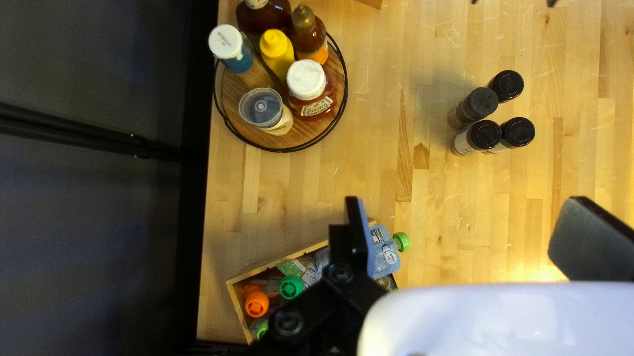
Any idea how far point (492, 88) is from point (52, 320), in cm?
about 74.8 centimetres

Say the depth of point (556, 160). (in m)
about 0.607 metres

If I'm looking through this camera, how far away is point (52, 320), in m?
about 0.518 metres

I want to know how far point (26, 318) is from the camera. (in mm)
about 477 millimetres

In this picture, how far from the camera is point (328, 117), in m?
about 0.620 metres

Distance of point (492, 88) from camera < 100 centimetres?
yes

